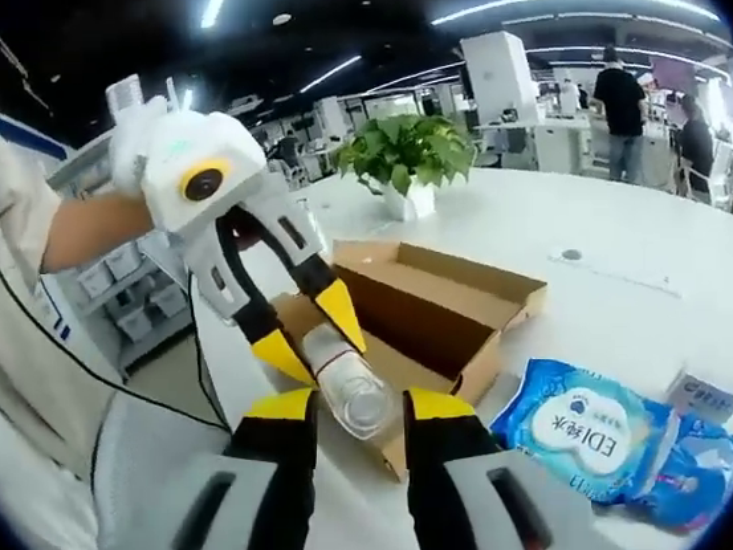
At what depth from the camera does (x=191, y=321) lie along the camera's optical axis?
199.0cm

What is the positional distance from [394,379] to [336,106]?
6.17m

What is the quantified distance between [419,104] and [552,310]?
6.02 meters

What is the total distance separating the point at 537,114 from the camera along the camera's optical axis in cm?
269.4

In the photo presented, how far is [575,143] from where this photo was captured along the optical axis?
2.15m

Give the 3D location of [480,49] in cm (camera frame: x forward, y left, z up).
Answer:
(360.4, -216.5, 417.1)

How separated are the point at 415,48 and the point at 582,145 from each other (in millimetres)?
3776

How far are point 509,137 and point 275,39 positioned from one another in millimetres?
3777

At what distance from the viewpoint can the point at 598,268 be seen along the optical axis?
0.37 metres

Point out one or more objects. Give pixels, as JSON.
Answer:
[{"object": "black cable", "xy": [53, 339]}]

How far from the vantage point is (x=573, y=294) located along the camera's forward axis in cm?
34.7

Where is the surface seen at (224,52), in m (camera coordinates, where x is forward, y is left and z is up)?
(2.522, 1.917, 3.037)

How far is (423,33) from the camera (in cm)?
347.0

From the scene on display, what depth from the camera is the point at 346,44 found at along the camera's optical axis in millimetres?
3447

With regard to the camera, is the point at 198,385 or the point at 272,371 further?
the point at 198,385

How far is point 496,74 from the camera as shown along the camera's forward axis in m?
3.73

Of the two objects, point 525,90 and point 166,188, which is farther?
point 525,90

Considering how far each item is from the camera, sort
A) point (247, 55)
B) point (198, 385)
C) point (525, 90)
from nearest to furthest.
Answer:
1. point (198, 385)
2. point (247, 55)
3. point (525, 90)
